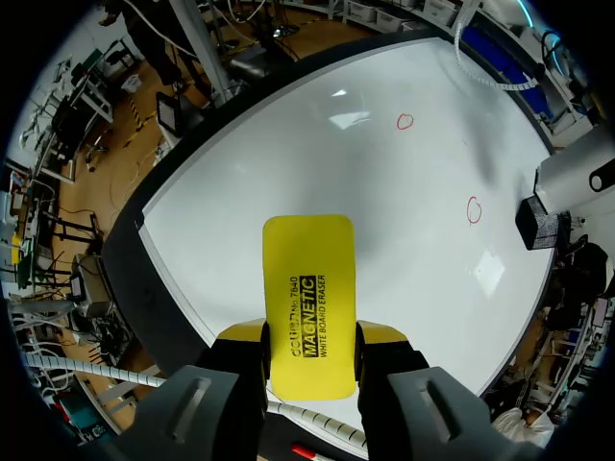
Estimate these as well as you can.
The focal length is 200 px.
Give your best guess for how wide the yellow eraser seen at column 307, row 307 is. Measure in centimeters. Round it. About 4 cm.
